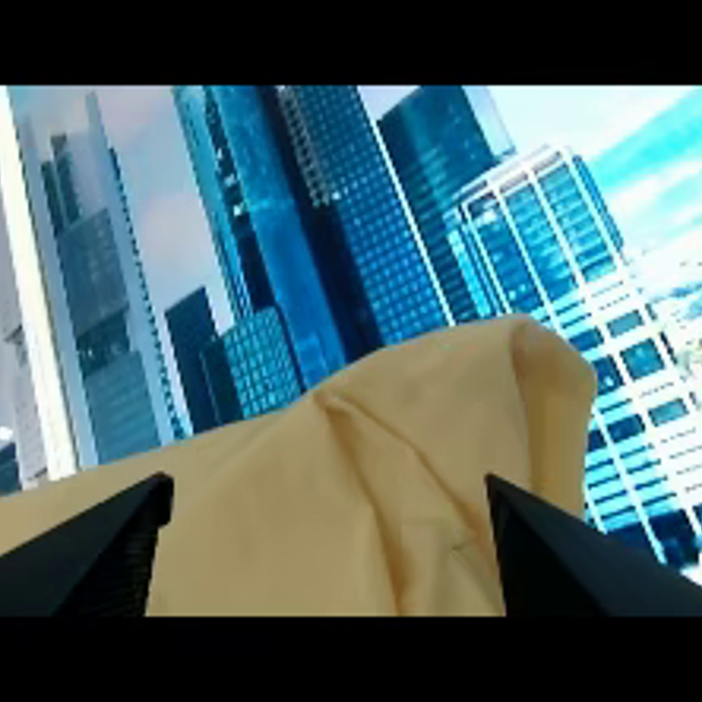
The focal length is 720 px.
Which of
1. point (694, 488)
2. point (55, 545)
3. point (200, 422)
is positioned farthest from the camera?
point (200, 422)

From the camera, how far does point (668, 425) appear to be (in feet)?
0.852

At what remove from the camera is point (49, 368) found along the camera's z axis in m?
0.414

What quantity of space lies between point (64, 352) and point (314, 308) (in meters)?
0.170

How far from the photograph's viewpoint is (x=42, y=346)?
419 mm

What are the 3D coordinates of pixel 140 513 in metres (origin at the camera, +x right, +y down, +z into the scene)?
(-0.042, 0.033, 0.142)

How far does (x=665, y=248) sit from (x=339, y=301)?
13.3cm

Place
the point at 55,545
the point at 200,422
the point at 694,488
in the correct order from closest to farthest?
the point at 55,545 < the point at 694,488 < the point at 200,422

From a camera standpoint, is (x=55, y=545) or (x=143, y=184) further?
(x=143, y=184)

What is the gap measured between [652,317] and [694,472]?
56 millimetres

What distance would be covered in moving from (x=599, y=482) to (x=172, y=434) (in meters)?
0.205

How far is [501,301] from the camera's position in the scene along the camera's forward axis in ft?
0.974

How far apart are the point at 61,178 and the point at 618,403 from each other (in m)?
0.349

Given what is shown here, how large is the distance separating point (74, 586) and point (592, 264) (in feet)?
0.751

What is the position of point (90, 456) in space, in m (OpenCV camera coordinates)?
(-0.144, 0.058, 0.390)

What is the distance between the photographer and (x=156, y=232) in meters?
0.397

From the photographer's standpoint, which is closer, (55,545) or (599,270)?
(55,545)

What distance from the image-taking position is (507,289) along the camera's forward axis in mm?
297

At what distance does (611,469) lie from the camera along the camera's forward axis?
10.46 inches

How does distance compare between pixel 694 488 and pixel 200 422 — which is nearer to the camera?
pixel 694 488

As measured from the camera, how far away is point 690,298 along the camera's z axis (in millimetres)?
265

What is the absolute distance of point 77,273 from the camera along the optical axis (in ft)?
1.383

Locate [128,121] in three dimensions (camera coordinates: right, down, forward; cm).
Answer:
(-13.1, -13.5, 42.7)
